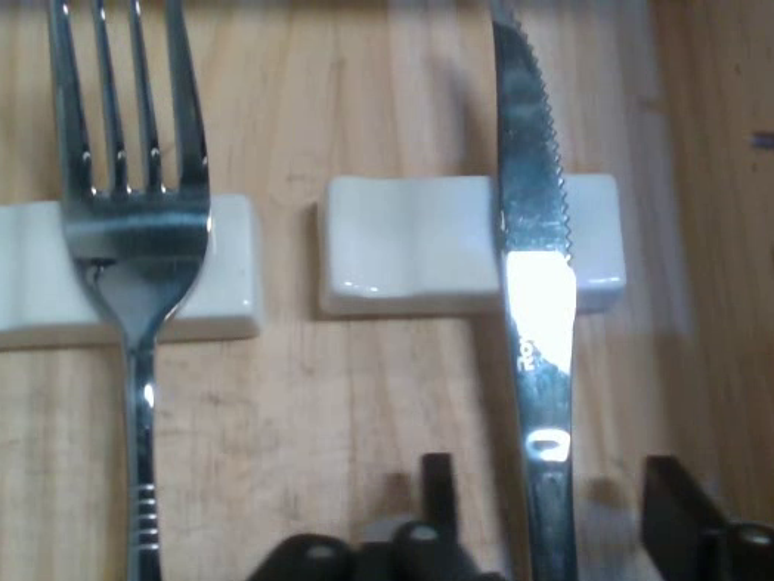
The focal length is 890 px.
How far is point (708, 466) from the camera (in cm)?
22.9
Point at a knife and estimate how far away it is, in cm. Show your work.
Location: (539, 284)
Edge pixels: (507, 322), (573, 316)
Size in the image = sqrt((573 - 507)^2 + (322 - 316)^2) = 66 px
True size ≈ 1.6 cm
Depth = focal length * true size / size in the image = 890 * 1.6 / 66 = 21.6 cm
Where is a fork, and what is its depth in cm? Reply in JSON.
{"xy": [136, 244], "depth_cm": 20.7}
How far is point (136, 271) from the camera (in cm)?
20.6
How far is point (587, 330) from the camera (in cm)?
23.5
